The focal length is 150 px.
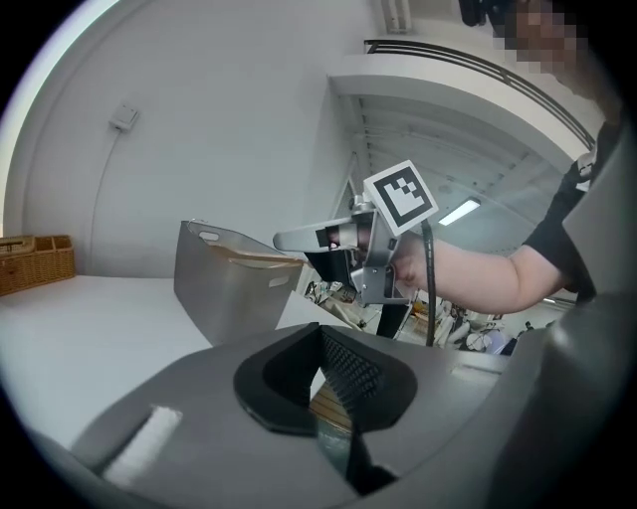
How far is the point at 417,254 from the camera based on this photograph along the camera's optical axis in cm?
17.0

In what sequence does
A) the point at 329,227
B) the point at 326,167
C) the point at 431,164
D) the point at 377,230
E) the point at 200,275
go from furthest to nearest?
the point at 431,164, the point at 326,167, the point at 200,275, the point at 329,227, the point at 377,230

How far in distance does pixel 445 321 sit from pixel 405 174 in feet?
14.861

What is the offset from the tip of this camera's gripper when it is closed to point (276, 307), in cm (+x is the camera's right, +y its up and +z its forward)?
(-12.6, -10.0, 28.5)

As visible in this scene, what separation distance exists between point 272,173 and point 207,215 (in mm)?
472

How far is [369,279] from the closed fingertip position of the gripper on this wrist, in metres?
0.078

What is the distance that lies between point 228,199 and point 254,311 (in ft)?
2.054

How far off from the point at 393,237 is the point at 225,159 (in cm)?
78.5

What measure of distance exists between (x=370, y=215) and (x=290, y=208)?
110.0cm

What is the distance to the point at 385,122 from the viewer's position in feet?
4.569

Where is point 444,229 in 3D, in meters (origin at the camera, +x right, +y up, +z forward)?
(3.190, 0.600, 3.150)

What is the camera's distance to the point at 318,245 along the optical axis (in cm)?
16.4

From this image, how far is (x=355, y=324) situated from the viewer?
2.098 meters

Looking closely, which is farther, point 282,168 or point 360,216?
point 282,168

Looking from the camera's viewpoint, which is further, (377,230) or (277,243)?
(277,243)

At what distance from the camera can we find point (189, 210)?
51.7 centimetres

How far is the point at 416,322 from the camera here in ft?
11.999

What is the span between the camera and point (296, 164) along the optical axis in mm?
1014

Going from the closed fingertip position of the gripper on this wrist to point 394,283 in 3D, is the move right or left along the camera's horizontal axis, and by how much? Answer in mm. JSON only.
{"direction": "right", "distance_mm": 85}

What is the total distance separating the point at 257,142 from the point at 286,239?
812 millimetres

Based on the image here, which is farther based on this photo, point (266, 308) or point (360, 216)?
point (266, 308)

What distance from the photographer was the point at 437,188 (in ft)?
6.699

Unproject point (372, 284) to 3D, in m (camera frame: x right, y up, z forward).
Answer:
(0.062, -0.037, 0.166)

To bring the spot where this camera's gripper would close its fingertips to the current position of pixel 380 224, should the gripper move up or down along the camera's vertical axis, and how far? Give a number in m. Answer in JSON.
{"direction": "up", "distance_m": 0.081}

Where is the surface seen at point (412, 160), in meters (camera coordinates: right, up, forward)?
(1.371, 1.355, 1.790)

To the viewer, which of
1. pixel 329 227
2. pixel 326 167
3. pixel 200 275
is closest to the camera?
pixel 329 227

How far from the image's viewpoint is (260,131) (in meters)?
0.647
